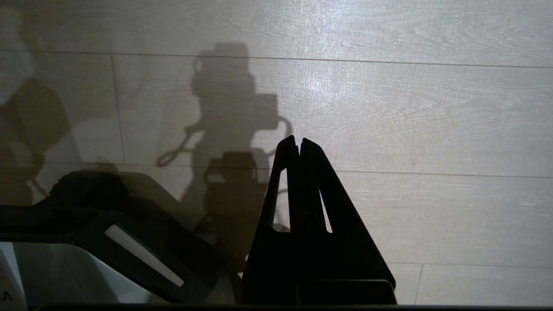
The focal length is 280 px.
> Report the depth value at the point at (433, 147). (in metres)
approximately 0.512 m
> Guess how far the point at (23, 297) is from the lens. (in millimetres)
approximately 308 mm
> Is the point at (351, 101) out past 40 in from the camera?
nope
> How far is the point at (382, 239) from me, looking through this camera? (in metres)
approximately 0.563 m
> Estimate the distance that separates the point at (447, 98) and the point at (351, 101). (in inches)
approximately 6.6 in
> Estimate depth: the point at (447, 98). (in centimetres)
approximately 48.7 cm
